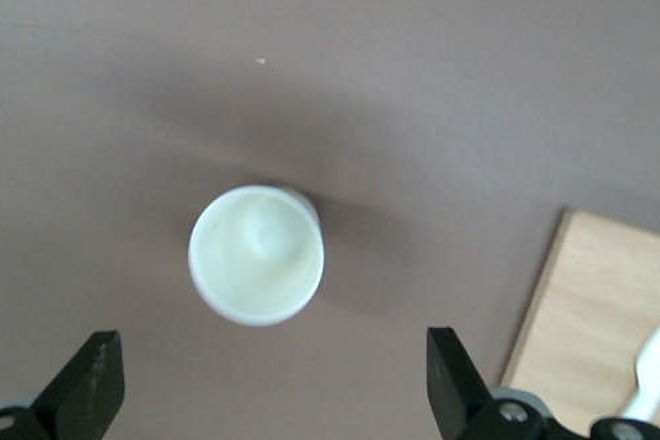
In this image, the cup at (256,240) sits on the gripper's left.
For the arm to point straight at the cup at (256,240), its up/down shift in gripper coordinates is 1.0 in down.
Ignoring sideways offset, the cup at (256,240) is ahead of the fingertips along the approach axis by 7.6 in.
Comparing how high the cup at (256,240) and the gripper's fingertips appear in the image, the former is higher.
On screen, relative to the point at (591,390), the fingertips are higher.
